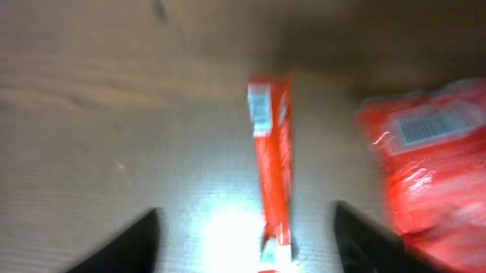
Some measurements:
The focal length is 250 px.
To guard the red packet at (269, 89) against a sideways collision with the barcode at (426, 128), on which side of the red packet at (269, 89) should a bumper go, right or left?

Right

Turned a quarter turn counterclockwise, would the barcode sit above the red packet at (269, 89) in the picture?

Yes

